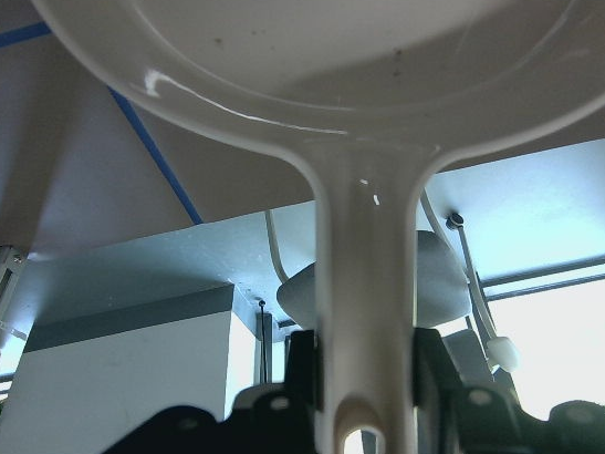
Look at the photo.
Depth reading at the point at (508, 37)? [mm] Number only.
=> 201
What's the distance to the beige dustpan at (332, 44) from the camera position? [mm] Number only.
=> 202
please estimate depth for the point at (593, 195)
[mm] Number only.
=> 1660
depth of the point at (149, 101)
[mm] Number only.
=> 159
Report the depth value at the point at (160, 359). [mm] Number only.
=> 1851
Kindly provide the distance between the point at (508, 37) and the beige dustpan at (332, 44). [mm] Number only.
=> 70
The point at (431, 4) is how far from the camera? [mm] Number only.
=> 197
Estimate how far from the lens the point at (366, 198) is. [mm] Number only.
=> 159
